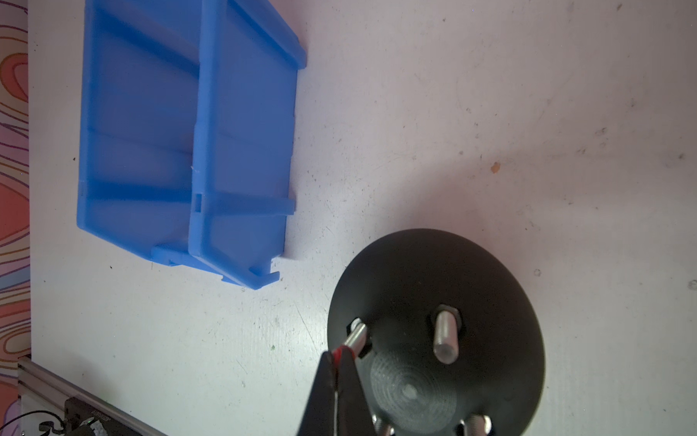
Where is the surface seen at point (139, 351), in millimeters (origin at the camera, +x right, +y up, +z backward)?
(-305, -181, -370)

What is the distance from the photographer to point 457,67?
21.1 cm

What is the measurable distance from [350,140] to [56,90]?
0.592 meters

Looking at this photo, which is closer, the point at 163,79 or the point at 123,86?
the point at 123,86

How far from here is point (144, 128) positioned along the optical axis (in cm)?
24.4

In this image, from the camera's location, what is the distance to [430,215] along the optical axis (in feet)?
0.720

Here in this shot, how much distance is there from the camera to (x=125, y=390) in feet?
1.257

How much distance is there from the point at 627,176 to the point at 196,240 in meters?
0.285

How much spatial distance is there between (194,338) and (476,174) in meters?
0.368

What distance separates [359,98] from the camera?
9.41 inches

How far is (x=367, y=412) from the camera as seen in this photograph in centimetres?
6.7

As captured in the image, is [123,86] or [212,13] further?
[123,86]

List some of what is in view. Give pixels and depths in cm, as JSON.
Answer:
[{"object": "screw", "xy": [357, 336], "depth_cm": 11.6}]

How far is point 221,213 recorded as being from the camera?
0.590ft

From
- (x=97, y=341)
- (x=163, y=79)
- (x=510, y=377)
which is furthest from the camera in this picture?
(x=97, y=341)

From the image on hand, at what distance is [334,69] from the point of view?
0.247 meters

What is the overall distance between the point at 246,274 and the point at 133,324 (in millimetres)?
310

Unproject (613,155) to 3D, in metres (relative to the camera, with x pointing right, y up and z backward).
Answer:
(0.177, 0.039, -0.179)
